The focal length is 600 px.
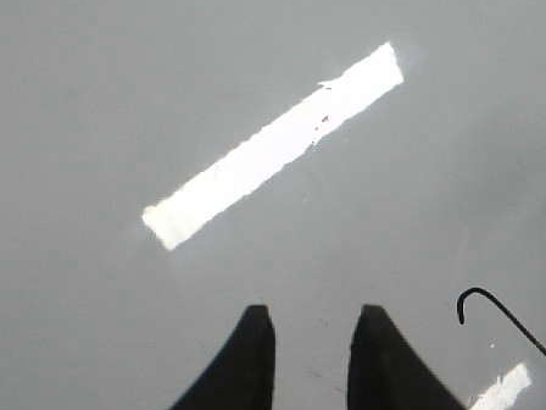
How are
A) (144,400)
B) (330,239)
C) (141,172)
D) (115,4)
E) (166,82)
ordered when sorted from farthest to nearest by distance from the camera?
(115,4), (166,82), (141,172), (330,239), (144,400)

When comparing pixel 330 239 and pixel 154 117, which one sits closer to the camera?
pixel 330 239

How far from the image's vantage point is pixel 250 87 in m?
0.376

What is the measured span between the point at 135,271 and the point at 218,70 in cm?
13.7

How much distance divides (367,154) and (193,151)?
103 millimetres

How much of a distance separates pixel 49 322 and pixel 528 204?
26.6 centimetres

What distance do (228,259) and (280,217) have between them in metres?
0.037

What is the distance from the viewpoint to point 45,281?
0.330 metres

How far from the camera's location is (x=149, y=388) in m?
0.305

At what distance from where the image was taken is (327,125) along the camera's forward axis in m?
0.362

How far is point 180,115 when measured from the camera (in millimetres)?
369

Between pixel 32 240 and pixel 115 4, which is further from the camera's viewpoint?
pixel 115 4

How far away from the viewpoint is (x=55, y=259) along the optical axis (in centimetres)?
33.5

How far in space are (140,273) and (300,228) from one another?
8.9 centimetres

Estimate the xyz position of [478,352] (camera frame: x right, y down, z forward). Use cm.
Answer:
(10.4, 7.4, 30.2)

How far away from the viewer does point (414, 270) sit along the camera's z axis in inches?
12.66

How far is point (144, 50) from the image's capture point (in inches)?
15.37

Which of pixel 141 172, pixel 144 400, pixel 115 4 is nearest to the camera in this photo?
pixel 144 400

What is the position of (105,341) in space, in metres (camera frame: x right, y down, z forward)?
(-0.084, 0.068, 0.315)

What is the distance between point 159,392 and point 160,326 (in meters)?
0.032

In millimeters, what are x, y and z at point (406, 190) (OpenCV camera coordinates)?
(77, -8, 341)

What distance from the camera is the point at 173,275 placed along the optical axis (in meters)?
0.328

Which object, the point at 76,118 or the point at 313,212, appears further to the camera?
the point at 76,118
